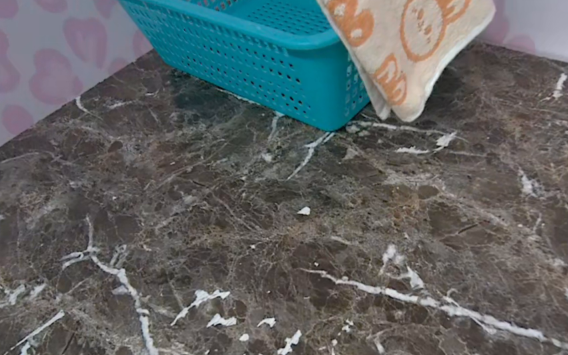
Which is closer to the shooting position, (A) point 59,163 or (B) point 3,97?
(A) point 59,163

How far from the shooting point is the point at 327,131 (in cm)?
44.6

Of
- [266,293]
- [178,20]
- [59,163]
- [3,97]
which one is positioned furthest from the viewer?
[3,97]

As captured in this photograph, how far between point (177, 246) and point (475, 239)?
0.781 ft

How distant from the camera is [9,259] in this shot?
16.64 inches

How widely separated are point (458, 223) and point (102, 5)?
553mm

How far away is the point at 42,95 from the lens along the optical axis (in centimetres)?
65.2

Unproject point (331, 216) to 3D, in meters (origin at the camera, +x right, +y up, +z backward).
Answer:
(0.040, -0.031, -0.365)

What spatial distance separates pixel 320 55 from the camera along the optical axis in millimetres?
360

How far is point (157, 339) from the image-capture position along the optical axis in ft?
1.053

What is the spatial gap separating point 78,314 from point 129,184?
136mm

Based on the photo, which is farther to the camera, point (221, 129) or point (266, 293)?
point (221, 129)

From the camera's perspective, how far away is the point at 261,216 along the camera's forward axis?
0.385m

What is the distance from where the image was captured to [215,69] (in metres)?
0.493

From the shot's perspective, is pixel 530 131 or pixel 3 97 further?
pixel 3 97

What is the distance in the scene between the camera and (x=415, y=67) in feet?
1.275

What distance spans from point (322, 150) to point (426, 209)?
121 millimetres

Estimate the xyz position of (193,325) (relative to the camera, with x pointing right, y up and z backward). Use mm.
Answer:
(-63, -100, -322)

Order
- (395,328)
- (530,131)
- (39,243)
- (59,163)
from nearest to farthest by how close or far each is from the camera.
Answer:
(395,328) < (530,131) < (39,243) < (59,163)

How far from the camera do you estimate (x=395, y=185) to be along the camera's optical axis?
37.4cm

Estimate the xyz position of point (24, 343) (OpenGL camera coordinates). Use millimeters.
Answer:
(-190, -118, -349)

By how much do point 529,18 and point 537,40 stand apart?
0.024 metres

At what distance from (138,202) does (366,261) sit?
0.733 feet
